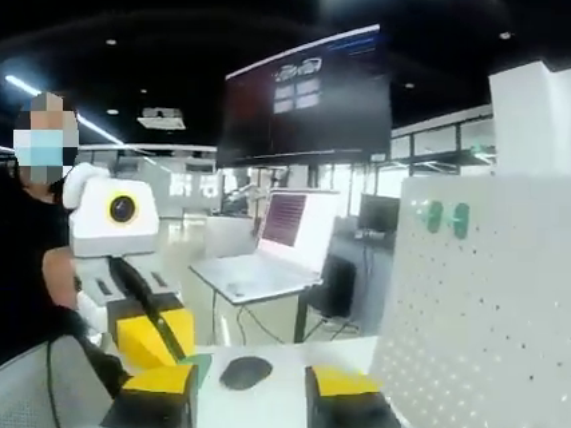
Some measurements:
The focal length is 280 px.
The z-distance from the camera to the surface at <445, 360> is 0.29 m.
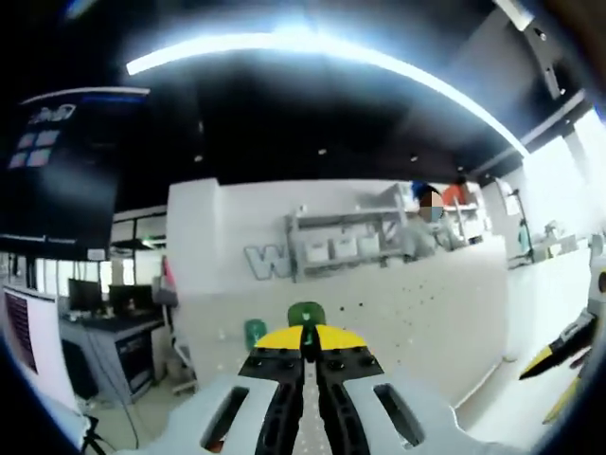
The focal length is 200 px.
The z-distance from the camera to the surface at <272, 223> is 2.74 m.
